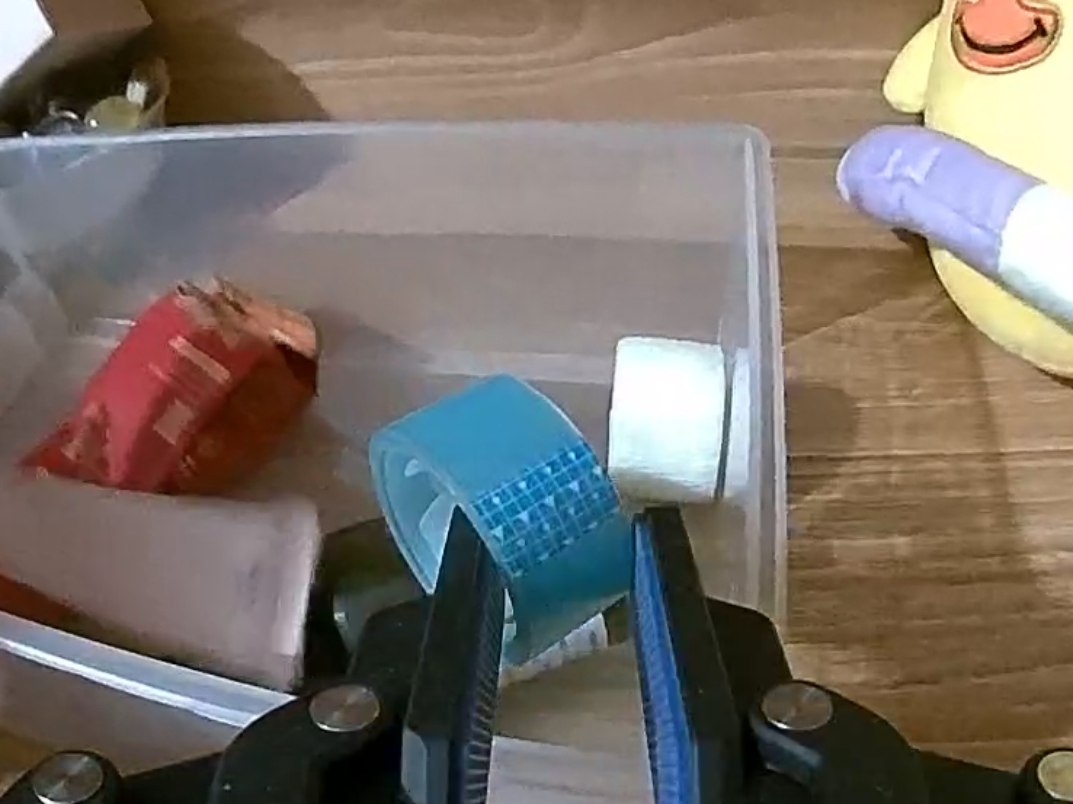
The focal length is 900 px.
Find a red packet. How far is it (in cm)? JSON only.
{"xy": [181, 399], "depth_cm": 22.4}
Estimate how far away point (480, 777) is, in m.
0.075
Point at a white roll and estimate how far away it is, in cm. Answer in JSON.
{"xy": [668, 428], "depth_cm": 19.3}
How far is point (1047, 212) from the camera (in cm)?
17.0
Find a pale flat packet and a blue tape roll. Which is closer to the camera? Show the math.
Pale flat packet: at (137, 559), depth ≈ 17.0 cm
Blue tape roll: at (500, 500), depth ≈ 10.9 cm
Comparison: 10.9 < 17.0
Closer: blue tape roll
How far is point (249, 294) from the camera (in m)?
0.256
